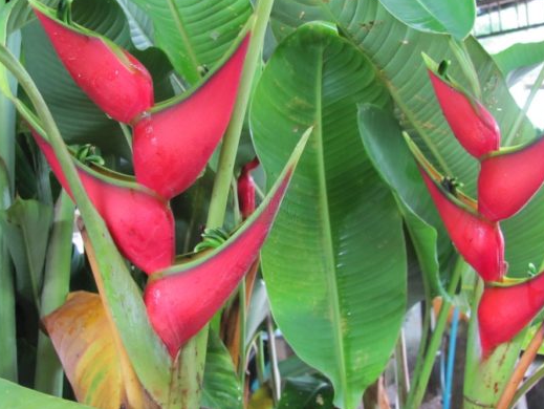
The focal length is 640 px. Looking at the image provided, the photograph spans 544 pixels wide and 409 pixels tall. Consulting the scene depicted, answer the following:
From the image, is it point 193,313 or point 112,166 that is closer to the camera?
point 193,313

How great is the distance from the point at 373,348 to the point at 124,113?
0.33 meters

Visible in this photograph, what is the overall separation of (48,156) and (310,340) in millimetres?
297

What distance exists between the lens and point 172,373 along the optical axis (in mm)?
378

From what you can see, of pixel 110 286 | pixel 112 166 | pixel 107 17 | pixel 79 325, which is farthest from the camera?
pixel 112 166

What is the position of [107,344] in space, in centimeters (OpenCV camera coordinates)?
(-12, 10, 46)

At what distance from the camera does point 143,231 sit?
371 millimetres

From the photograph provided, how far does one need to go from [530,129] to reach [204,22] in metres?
0.35

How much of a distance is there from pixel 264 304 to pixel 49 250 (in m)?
0.30

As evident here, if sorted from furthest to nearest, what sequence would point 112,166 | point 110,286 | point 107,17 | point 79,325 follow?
point 112,166 > point 107,17 > point 79,325 > point 110,286

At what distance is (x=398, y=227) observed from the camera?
0.58 m

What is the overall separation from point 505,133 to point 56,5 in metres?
0.44

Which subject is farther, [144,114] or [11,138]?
[11,138]

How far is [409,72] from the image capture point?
23.2 inches

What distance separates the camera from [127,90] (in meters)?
0.37

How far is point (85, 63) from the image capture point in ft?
1.20

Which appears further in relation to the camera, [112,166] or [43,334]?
[112,166]

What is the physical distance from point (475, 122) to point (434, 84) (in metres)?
0.04

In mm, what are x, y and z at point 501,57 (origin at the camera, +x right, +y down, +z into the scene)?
(267, -171, 739)

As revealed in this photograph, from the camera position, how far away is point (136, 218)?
0.37 meters

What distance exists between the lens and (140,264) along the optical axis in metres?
0.37

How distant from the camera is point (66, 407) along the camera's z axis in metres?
0.32

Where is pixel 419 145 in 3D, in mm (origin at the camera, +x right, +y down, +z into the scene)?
(150, -60, 644)
